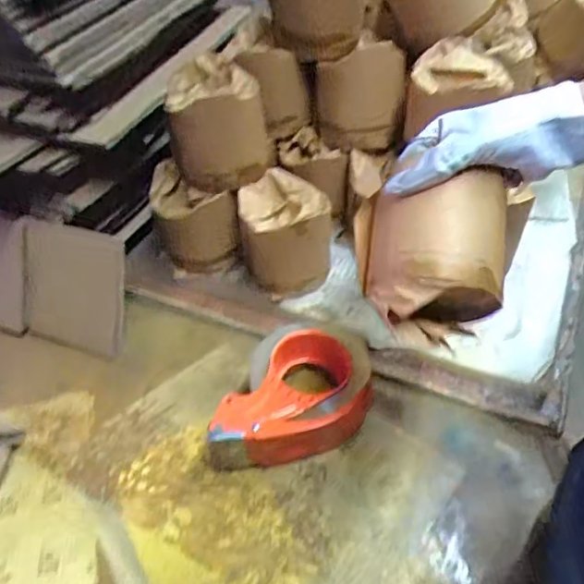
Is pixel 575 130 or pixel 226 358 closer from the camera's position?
pixel 575 130

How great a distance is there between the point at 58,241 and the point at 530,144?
0.459m

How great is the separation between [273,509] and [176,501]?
0.088 meters

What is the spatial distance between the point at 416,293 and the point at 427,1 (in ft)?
1.343

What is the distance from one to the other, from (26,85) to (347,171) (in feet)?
1.164

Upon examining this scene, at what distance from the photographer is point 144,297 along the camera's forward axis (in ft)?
2.202

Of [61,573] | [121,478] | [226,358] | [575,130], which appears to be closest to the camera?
[575,130]

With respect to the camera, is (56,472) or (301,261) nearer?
(56,472)

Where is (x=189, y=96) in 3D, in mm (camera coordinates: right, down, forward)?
(-115, -219, 609)

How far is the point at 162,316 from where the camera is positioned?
0.653 m

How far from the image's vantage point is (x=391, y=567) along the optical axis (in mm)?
444

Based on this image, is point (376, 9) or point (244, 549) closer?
point (244, 549)

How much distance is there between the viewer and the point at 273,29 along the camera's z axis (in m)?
0.678

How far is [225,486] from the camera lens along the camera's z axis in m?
0.500

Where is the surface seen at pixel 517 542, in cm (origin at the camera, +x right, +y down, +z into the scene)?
(18.5, 20.6, 44.6)

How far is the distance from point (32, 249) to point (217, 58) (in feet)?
0.952

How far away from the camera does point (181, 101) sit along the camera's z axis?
60.6 cm

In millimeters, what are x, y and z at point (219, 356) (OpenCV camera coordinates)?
(-82, 73, 614)

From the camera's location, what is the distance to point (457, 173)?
39.2 cm

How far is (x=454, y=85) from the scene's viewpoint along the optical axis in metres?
0.540

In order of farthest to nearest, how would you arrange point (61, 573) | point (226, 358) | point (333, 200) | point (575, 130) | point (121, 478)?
point (333, 200) → point (226, 358) → point (121, 478) → point (61, 573) → point (575, 130)

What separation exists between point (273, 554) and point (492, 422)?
0.243 m

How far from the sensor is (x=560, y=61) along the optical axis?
805 mm
